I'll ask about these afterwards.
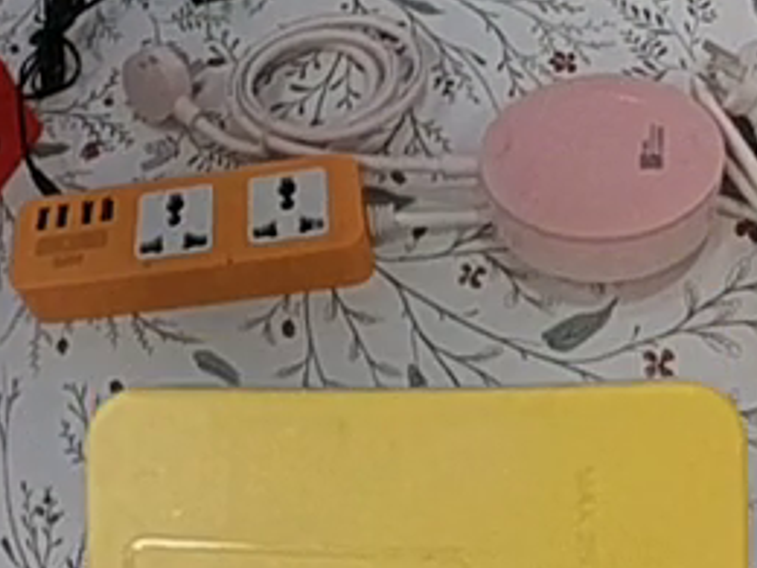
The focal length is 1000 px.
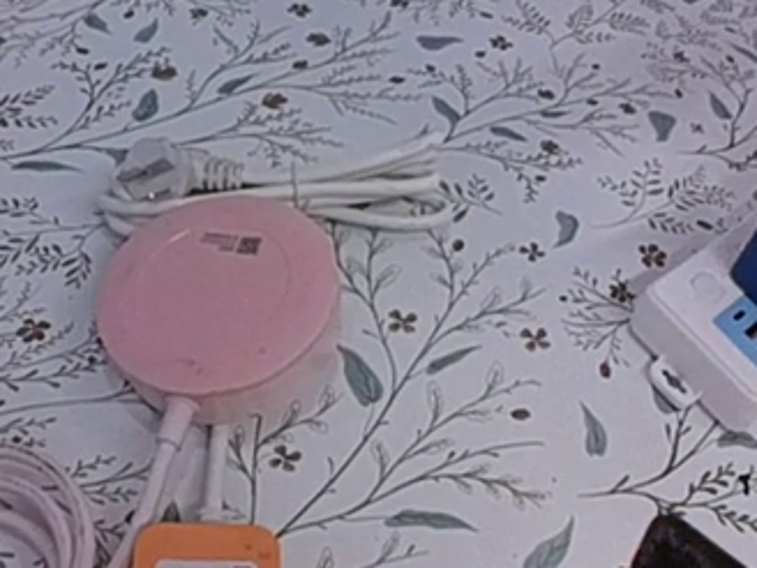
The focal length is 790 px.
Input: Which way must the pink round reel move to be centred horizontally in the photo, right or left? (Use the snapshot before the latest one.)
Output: left
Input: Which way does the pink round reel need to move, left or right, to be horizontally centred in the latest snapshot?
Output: right
